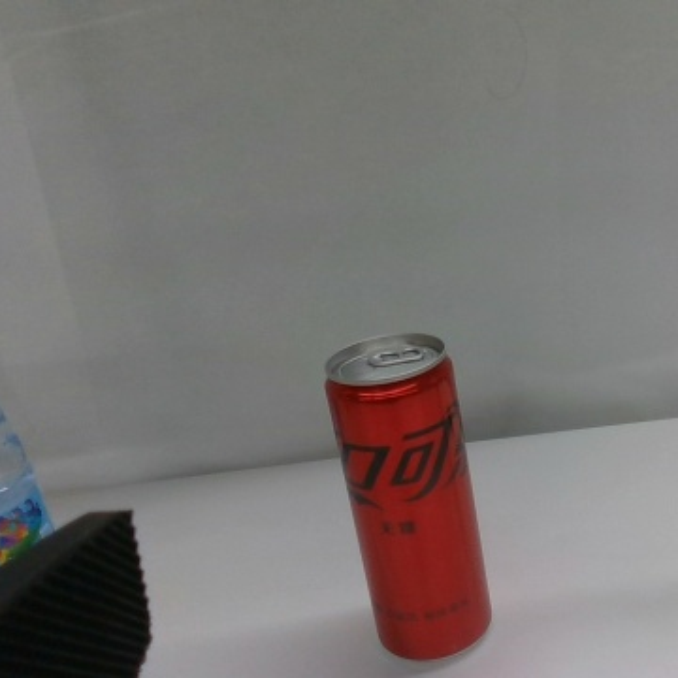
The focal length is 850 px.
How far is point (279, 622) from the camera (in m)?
0.443
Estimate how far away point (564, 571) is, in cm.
44.8
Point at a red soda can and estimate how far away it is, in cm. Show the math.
Location: (388, 387)
Edges: (352, 508), (469, 487)
Size in the image = sqrt((469 - 352)**2 + (508 - 487)**2) = 119 px
True size ~ 5.2 cm
Distance from the camera = focal length * true size / size in the image = 850 * 5.2 / 119 = 37.1 cm
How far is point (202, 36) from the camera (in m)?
0.527
